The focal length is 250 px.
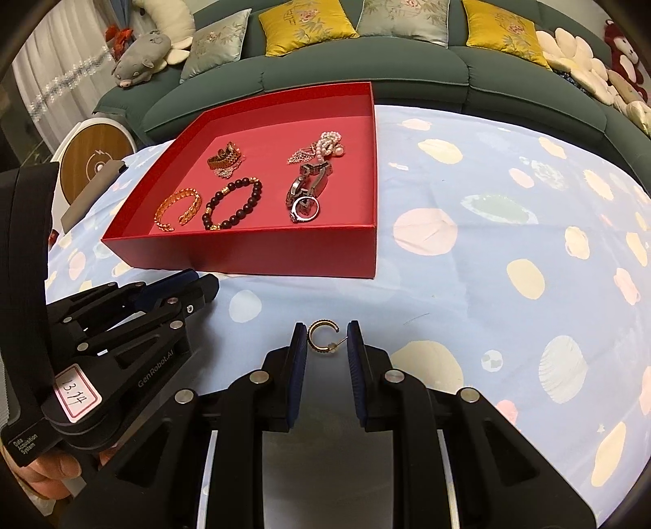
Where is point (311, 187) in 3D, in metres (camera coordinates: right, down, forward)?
(-0.011, -0.062, 0.196)

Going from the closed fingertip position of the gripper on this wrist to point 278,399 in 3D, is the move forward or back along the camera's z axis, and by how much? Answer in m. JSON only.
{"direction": "back", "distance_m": 0.057}

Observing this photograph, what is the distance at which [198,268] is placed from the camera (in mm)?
174

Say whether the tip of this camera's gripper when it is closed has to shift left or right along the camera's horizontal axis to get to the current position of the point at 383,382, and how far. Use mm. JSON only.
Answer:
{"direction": "right", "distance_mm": 18}

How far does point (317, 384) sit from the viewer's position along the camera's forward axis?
0.414 ft

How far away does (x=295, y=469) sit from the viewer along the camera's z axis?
0.328 ft

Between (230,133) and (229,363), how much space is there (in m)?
0.32

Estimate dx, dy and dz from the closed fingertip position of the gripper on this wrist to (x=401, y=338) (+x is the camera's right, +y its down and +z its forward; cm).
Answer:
(4.2, 0.5, 0.3)

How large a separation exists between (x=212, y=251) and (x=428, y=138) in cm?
24.0

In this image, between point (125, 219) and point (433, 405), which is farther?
point (125, 219)

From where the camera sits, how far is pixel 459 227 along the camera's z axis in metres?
0.17

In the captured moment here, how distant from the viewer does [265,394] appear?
0.242 ft

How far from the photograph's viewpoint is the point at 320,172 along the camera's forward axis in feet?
0.68

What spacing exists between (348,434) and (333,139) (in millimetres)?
256

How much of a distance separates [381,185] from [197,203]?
181 mm

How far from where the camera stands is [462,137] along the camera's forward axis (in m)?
0.23

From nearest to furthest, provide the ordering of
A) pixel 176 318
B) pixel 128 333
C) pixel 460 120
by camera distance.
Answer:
pixel 128 333 < pixel 176 318 < pixel 460 120

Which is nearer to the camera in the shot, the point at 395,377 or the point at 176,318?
the point at 395,377

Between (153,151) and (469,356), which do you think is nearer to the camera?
(469,356)

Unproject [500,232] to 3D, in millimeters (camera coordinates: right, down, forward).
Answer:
(133, -24, 157)

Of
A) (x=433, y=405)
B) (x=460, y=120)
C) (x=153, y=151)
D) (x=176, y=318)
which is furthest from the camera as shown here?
(x=153, y=151)

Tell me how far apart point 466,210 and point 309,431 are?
188 mm

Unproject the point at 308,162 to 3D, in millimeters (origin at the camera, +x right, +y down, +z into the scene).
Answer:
(-17, -103, 237)

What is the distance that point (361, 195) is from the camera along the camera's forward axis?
196 millimetres

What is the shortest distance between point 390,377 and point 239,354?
3.99 inches

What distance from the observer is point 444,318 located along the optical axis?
133mm

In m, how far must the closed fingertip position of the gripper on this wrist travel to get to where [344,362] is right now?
0.02
